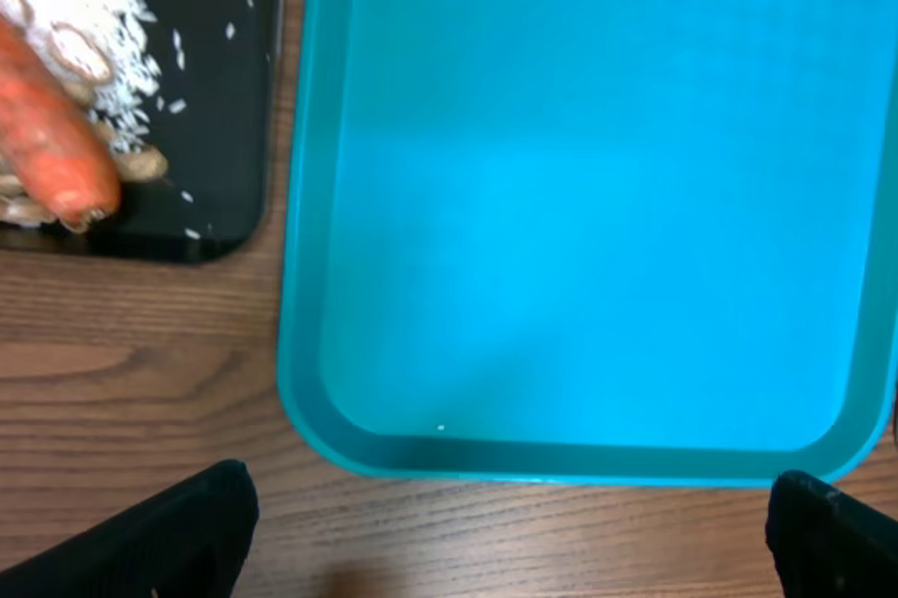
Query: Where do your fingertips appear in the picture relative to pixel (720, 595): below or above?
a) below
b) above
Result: b
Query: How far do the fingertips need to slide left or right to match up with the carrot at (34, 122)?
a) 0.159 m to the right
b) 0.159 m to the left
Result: b
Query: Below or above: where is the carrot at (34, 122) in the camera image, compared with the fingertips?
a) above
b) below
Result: a
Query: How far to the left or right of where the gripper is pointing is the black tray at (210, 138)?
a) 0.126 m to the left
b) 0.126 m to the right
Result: a
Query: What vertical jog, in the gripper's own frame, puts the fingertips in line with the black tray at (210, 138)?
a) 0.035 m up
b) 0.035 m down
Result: a
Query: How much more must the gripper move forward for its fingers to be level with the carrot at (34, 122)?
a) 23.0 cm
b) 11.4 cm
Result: b
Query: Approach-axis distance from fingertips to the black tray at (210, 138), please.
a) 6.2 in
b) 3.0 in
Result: a
